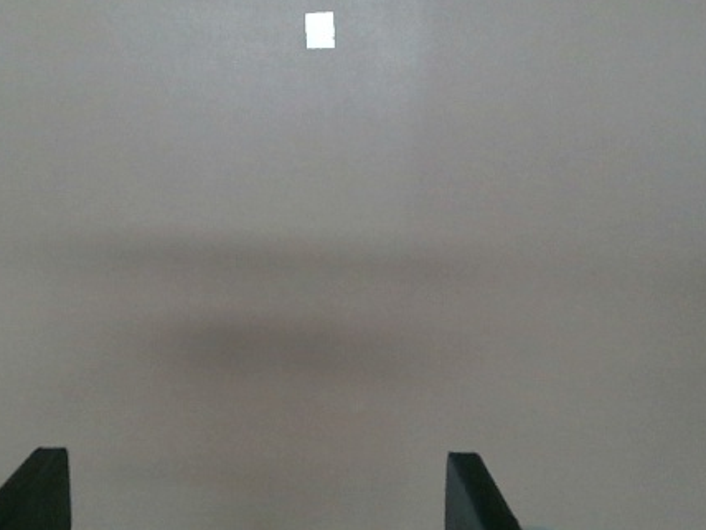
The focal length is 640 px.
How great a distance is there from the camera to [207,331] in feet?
1.951

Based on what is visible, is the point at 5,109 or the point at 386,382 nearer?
the point at 5,109

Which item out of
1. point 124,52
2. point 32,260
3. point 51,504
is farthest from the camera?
point 32,260

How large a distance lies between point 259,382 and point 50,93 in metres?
0.325

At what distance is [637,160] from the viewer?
592 millimetres

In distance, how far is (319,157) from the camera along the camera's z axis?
1.858 ft

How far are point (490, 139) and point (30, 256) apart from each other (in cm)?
43.1

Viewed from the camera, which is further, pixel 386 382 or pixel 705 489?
pixel 705 489

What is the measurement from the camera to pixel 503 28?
55.4 centimetres

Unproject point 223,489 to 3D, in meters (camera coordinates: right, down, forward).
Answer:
(-0.128, 0.220, 0.635)

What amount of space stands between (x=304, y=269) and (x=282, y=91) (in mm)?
162

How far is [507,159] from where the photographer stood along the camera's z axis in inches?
22.90

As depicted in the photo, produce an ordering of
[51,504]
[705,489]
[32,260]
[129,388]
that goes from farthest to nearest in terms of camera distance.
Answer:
[705,489] → [129,388] → [32,260] → [51,504]

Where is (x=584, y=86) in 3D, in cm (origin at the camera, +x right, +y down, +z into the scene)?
(20.4, -15.8, 57.2)

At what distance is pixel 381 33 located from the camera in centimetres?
54.5

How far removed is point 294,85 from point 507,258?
250mm

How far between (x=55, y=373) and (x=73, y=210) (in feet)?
0.522

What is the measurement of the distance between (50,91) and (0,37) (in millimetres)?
62

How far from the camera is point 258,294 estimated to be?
591 mm

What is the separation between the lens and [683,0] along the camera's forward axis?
22.12 inches

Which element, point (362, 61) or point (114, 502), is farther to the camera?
point (114, 502)

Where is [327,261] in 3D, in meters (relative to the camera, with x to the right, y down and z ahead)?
(-0.024, -0.004, 0.589)

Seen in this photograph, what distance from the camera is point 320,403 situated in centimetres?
62.1
